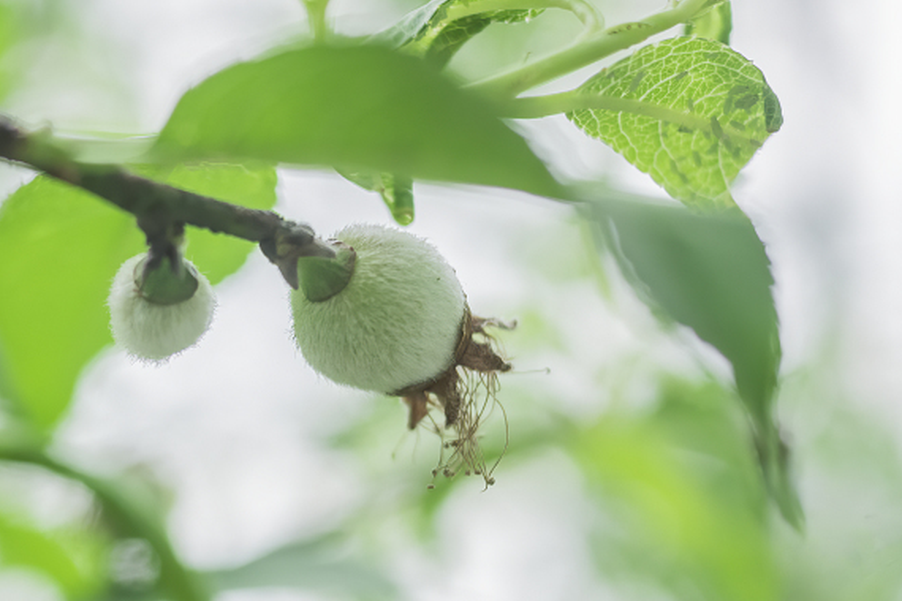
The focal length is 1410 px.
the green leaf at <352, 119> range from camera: 9.0 cm.
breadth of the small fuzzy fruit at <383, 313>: 1.4 cm.
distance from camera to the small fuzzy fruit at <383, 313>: 11.6 cm.
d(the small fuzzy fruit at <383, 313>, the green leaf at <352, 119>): 2.9 cm.
